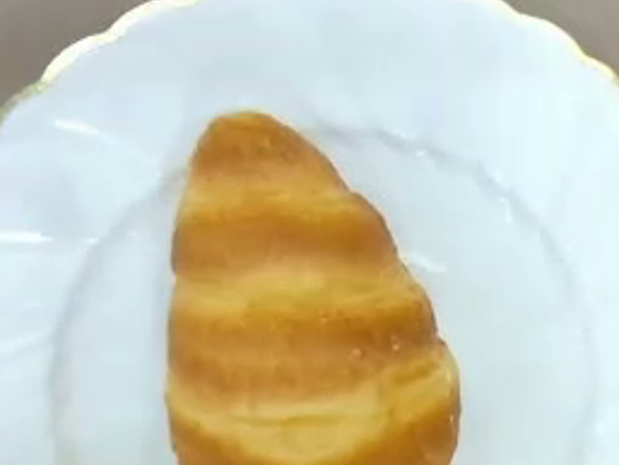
1. how far is pixel (612, 210) from pixel (588, 97) in real life
About 3.0 centimeters.
2. Tell me the distance from the camera to pixel (612, 210).
About 21.4 centimeters.
3. i need the depth for pixel (280, 109)
About 20.6 centimeters.
4. depth from camera for pixel (454, 427)
About 20.0 centimeters.
